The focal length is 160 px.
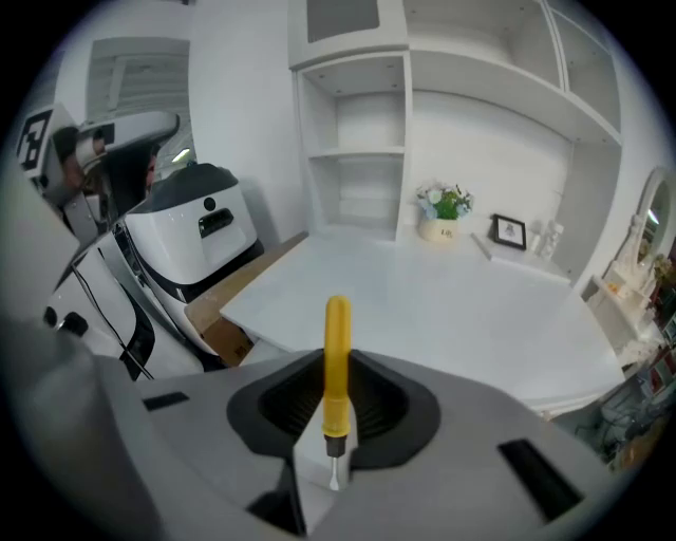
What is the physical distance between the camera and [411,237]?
0.49 metres

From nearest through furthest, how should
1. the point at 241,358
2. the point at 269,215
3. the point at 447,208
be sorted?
the point at 447,208 → the point at 241,358 → the point at 269,215

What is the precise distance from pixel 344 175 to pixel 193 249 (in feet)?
2.11

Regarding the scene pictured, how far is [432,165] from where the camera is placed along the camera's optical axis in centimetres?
45.5

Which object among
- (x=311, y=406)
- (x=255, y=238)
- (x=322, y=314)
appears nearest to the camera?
(x=311, y=406)

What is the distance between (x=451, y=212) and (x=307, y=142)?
1.494 feet

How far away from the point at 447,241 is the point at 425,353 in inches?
15.80

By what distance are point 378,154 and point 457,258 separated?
0.36 meters

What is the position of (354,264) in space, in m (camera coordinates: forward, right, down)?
(0.374, 0.036, -0.015)

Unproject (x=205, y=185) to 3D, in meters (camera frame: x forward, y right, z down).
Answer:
(0.450, -0.501, -0.322)

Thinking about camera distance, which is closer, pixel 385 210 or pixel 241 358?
pixel 241 358

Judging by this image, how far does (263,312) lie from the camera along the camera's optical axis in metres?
0.27

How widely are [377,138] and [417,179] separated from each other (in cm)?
20.6

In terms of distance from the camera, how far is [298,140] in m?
0.36

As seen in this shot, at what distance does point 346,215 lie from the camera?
0.65 m

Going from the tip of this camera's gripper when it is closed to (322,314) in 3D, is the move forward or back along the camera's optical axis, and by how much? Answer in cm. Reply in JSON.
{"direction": "forward", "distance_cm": 15.4}

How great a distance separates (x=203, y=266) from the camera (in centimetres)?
50.1

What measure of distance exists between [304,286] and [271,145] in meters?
0.74

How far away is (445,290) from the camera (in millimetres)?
292

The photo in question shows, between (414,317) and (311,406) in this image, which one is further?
(414,317)

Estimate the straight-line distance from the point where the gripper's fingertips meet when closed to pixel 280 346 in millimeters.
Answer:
151

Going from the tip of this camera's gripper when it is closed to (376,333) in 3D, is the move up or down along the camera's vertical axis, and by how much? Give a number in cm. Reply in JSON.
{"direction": "down", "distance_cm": 4.1}

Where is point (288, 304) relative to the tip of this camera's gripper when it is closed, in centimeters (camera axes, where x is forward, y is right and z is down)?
(17.3, -8.5, 0.9)

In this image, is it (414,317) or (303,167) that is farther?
(303,167)

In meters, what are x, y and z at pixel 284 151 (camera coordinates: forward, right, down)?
(0.611, -0.250, -0.551)

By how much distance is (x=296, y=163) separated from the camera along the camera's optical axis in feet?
2.06

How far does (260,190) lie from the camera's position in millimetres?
781
